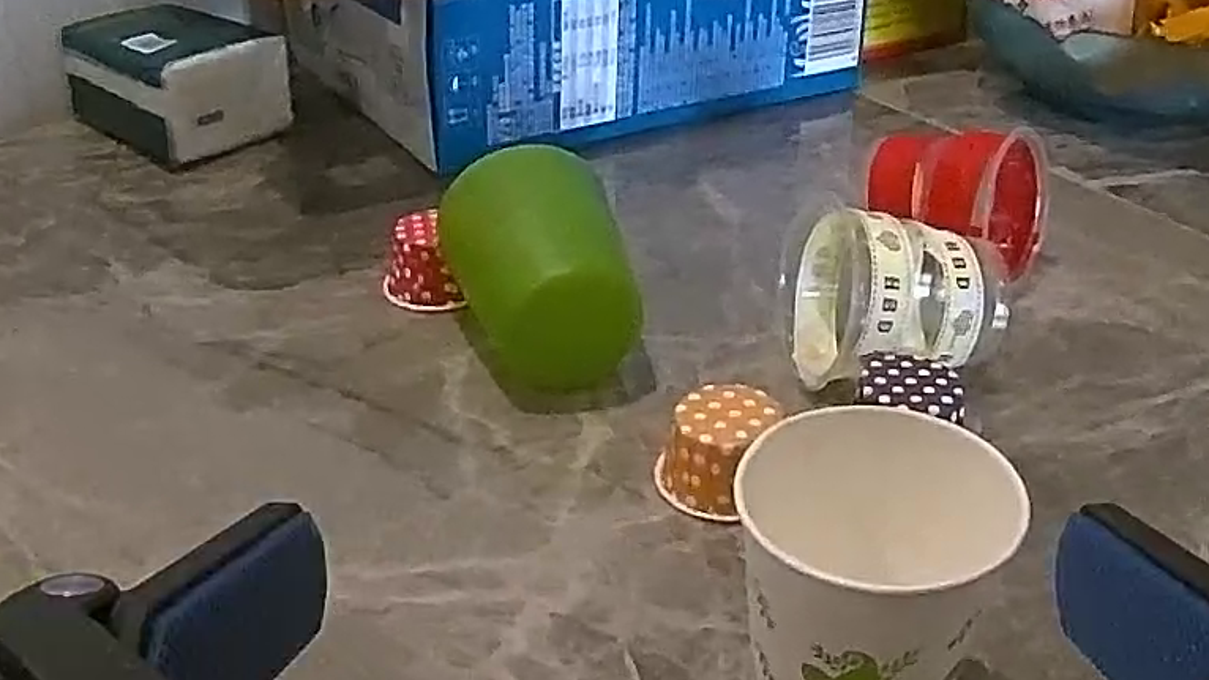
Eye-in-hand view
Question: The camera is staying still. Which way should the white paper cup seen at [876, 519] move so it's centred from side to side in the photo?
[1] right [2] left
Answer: [2]

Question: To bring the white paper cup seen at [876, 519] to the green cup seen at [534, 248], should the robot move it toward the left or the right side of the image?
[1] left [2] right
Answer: [1]

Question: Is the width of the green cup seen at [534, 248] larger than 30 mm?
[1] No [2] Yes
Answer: [2]

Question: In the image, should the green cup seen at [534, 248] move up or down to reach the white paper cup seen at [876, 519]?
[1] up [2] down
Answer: [2]

